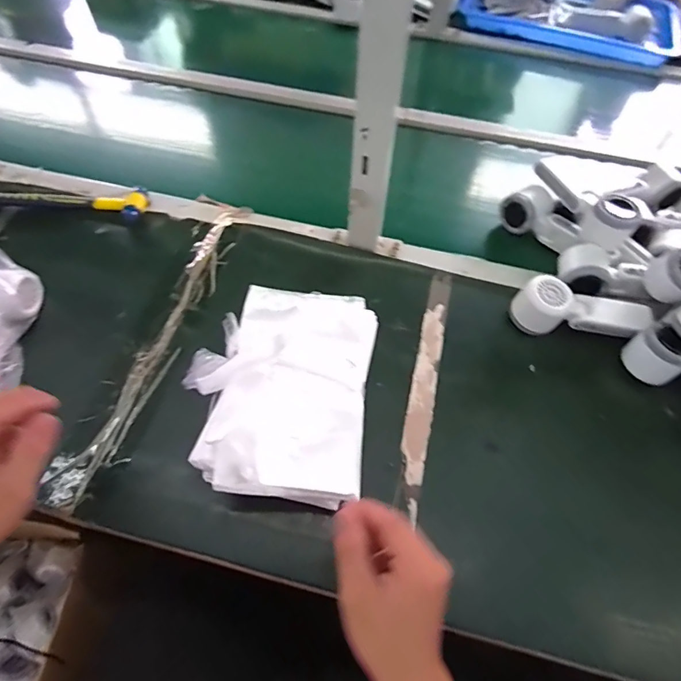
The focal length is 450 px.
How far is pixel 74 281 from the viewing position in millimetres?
586

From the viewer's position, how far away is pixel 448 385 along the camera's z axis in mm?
527

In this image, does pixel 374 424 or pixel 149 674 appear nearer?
pixel 374 424

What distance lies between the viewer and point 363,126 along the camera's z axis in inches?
18.34

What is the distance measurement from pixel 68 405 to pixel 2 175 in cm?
44.1

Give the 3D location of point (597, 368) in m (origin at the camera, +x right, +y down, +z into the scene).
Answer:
(0.307, 0.033, 0.530)

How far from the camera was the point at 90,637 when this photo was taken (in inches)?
25.38

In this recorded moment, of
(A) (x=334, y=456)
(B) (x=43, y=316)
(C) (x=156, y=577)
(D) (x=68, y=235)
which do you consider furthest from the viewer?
(C) (x=156, y=577)

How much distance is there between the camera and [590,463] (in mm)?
526

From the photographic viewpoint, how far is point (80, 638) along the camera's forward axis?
64.2 centimetres

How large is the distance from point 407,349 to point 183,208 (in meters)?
0.39

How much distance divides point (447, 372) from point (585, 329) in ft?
0.58

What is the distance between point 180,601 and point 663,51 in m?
1.38

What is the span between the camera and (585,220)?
584 mm

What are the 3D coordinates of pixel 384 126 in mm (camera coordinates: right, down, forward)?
(46, -226, 469)

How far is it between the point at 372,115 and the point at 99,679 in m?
0.80

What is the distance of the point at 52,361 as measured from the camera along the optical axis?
1.695 ft

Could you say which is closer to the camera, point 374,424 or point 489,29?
point 374,424

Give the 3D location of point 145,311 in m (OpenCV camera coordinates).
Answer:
(-0.245, -0.037, 0.563)

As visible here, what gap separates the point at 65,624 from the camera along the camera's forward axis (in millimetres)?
645

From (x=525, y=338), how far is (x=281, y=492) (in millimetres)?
350

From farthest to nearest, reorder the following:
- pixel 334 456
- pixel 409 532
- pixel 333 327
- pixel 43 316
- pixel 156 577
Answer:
pixel 156 577, pixel 43 316, pixel 333 327, pixel 334 456, pixel 409 532
